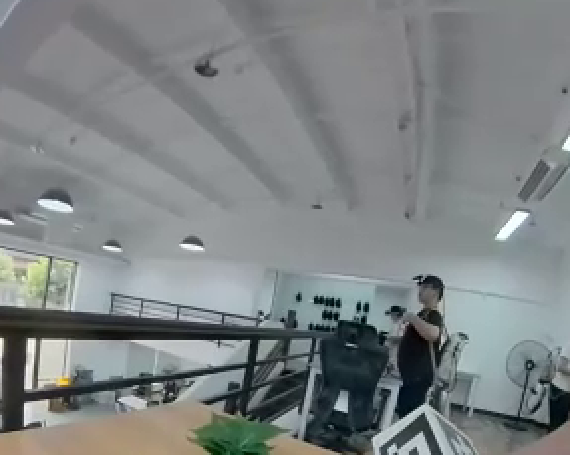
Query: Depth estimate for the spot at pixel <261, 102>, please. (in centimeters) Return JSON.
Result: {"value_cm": 415.6}
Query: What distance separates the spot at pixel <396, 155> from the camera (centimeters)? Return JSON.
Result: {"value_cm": 471.8}
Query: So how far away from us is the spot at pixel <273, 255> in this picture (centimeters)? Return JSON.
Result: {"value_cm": 663.5}
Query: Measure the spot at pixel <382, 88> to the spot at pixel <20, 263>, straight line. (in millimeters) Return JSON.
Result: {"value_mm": 7848}
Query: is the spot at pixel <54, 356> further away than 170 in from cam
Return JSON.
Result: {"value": true}
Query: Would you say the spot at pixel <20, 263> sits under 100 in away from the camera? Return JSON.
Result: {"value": false}
